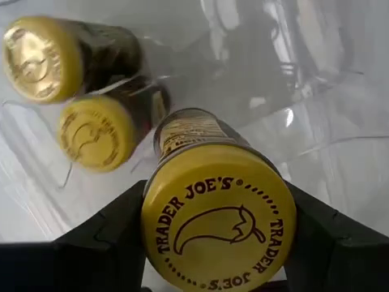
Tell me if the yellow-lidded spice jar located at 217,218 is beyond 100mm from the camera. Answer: No
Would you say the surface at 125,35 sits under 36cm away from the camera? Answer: Yes
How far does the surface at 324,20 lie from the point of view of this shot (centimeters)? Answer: 22.7cm from the camera.
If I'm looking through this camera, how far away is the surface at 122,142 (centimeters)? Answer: Roughly 16.7cm.
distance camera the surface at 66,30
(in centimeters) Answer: That's 15.1cm.
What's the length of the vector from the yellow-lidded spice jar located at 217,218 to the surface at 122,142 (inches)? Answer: They're about 4.3in apart.
